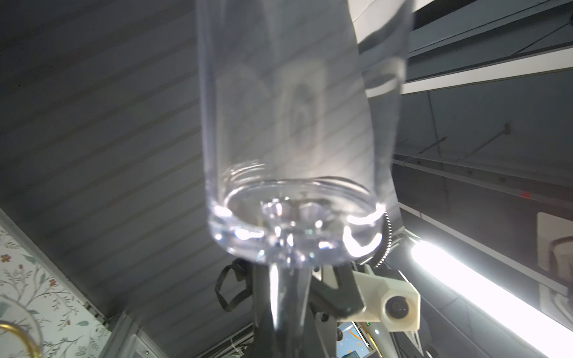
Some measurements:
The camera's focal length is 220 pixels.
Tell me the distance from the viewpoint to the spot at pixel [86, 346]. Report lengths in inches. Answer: 19.2 inches.
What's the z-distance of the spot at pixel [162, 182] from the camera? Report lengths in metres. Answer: 0.576 metres.
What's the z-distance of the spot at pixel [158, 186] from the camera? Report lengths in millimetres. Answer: 575 millimetres.
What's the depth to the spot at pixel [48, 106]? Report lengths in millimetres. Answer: 486 millimetres.
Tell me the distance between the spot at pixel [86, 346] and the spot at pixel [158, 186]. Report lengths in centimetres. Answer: 36.9 centimetres.
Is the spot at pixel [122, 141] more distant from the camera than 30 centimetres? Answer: Yes.
